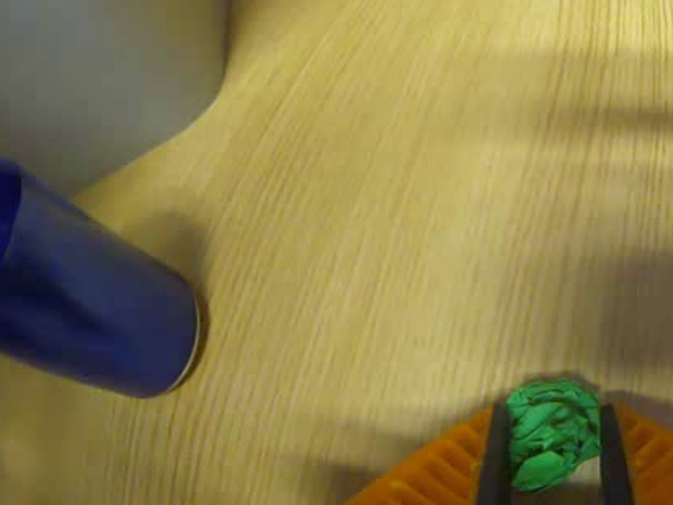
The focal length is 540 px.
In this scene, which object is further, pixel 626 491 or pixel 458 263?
pixel 458 263

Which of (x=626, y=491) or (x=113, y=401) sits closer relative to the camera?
(x=626, y=491)

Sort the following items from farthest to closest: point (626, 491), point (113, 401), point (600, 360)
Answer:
point (113, 401)
point (600, 360)
point (626, 491)

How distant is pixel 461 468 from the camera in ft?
0.39

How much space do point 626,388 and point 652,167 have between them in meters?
0.09

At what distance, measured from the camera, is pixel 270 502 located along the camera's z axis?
0.17m

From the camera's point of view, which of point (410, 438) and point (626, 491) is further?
point (410, 438)

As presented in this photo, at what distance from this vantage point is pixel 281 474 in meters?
0.18

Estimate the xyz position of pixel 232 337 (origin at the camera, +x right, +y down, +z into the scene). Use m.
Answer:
(-0.043, 0.038, 0.207)

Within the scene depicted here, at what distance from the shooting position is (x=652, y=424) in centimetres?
11.1

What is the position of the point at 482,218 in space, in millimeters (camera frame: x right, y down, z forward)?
(51, -14, 181)

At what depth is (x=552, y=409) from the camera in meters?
0.13

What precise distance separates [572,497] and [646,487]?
0.04m

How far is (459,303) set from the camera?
0.17 m

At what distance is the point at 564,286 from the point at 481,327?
31 millimetres

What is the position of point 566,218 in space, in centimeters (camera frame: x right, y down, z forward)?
(7.8, -1.3, 16.8)

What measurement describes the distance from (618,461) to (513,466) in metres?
0.03

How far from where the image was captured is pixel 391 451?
0.530 ft

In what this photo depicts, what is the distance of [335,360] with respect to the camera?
18.4 cm

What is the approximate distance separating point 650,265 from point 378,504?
11.8cm

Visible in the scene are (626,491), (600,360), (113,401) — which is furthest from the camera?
(113,401)

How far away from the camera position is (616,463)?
0.337 feet

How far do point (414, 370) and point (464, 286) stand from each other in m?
0.04
